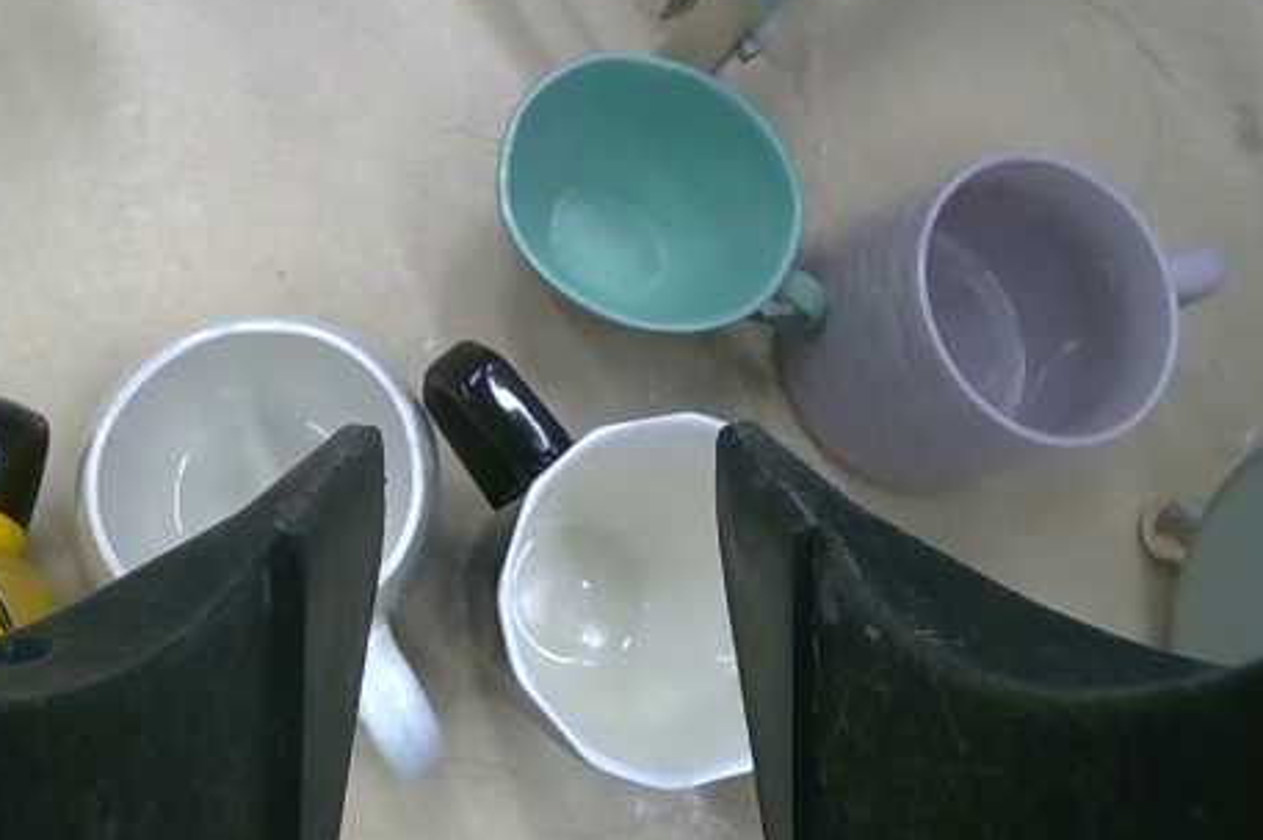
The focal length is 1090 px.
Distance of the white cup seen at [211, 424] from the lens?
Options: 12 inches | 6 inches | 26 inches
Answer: 12 inches
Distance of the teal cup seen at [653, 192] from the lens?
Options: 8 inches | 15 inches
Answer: 15 inches
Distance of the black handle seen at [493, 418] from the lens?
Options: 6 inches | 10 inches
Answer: 10 inches
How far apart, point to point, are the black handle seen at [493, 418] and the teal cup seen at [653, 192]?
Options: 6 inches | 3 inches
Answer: 6 inches
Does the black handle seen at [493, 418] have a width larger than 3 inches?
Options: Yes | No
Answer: No
